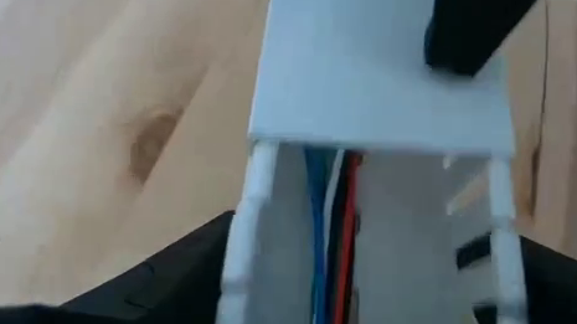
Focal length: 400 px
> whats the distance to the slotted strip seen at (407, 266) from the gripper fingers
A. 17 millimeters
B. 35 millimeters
A.
